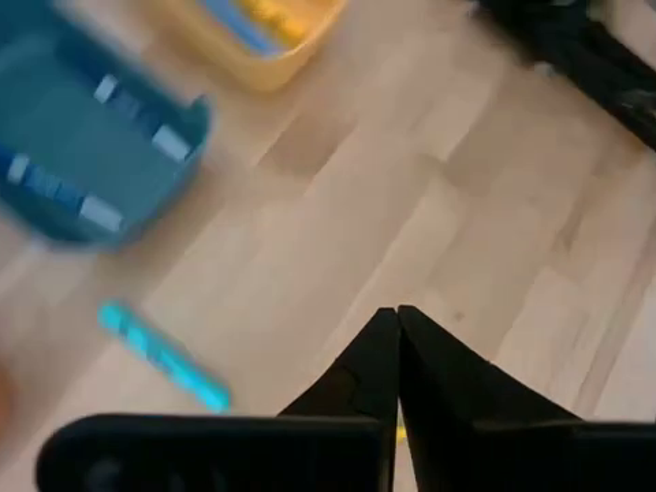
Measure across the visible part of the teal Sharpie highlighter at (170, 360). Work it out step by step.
True size ≈ 12.2 cm
Opposite edges: (102, 306), (228, 407)
Apparent size = sqrt((228 - 102)^2 + (407 - 306)^2) = 161 px
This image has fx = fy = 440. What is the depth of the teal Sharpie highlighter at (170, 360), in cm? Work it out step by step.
Depth = focal length * true size / apparent size = 440 * 12.2 / 161 = 33.3 cm
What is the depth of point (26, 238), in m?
0.332
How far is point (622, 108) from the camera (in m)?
0.495
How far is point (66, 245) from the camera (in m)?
0.284
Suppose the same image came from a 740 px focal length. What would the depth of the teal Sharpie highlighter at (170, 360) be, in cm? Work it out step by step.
Depth = focal length * true size / apparent size = 740 * 12.2 / 161 = 56.1 cm
